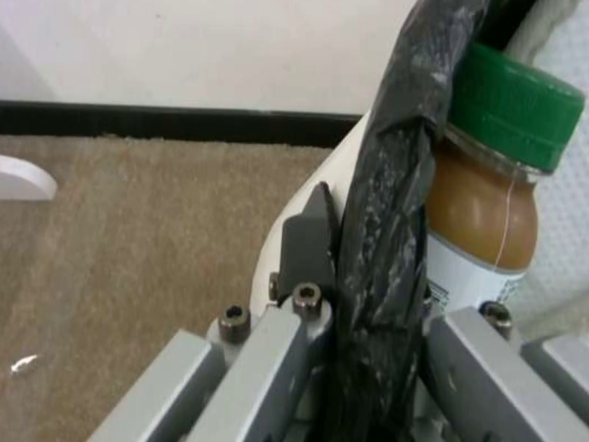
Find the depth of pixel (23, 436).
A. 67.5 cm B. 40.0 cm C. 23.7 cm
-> B
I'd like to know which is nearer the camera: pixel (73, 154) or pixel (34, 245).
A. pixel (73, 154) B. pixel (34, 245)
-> B
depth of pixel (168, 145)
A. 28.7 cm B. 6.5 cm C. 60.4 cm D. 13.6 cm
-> C
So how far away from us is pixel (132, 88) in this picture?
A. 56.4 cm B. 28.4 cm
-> A
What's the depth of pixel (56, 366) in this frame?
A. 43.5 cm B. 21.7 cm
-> A
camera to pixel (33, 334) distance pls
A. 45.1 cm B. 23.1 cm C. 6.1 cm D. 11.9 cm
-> A
